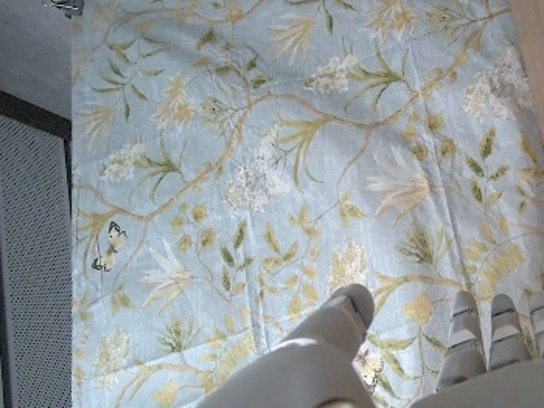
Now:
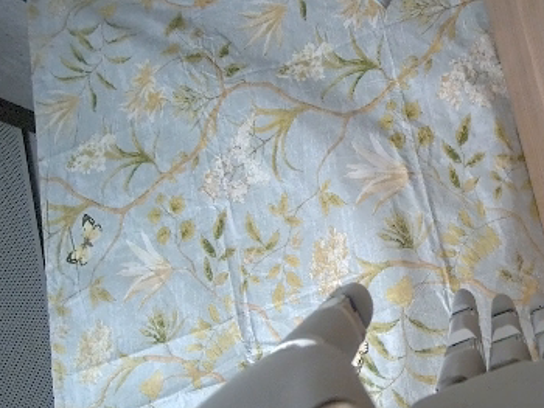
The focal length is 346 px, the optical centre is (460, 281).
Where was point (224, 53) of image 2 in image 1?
[251, 66]
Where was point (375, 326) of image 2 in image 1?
[390, 343]
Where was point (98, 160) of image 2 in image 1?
[127, 169]
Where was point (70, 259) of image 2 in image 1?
[95, 265]
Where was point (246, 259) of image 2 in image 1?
[263, 270]
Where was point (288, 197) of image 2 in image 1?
[308, 208]
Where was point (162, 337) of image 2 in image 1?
[178, 346]
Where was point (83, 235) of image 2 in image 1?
[109, 241]
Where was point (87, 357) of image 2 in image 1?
[105, 363]
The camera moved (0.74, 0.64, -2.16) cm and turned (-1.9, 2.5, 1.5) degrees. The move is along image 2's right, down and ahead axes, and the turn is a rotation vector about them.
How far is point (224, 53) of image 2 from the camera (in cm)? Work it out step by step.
In image 1: (251, 66)
Lens distortion: small, but non-square pixels can throw off triangulation
Depth ≈ 61.9 cm
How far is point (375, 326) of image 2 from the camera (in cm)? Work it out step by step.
In image 1: (390, 343)
Lens distortion: small
With the camera's turn undone = (390, 343) rotated by (1.9, -2.5, -1.5) degrees = (376, 334)
Disparity in y = 334 - 326 = 8 px, too small to triangulate
Depth ≈ 49.8 cm
